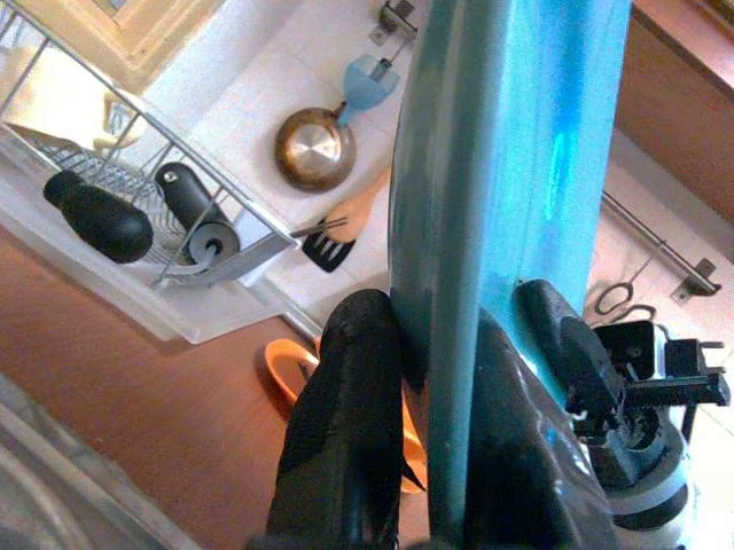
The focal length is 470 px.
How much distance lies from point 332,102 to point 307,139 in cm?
9.3

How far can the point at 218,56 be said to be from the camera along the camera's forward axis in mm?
734

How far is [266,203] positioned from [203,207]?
9.68 inches

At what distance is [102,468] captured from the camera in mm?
197

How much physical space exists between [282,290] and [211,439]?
54.4 cm

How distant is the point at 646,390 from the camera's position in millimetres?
225

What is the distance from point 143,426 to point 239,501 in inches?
2.63

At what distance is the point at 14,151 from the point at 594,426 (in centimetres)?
44.6

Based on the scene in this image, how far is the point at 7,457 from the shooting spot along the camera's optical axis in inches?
6.75

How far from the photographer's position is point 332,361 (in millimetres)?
72

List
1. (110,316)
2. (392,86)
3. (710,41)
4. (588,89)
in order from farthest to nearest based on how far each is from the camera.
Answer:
(392,86), (710,41), (110,316), (588,89)

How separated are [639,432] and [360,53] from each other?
2.538 feet

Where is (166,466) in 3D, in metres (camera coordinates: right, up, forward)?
(-0.105, -0.097, 0.237)

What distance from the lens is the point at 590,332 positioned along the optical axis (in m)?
0.222

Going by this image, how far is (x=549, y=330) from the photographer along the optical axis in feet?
0.695

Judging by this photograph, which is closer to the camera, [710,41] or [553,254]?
[553,254]

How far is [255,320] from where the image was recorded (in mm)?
573

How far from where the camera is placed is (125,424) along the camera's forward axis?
0.241m

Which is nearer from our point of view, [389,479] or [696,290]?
[389,479]

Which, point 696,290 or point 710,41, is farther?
point 696,290

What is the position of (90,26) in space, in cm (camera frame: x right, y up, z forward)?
(-31.7, 28.3, 51.9)

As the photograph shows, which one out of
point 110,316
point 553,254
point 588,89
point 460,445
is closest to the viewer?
point 460,445

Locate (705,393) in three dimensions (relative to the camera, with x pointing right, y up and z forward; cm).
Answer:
(15.7, -5.5, 21.7)
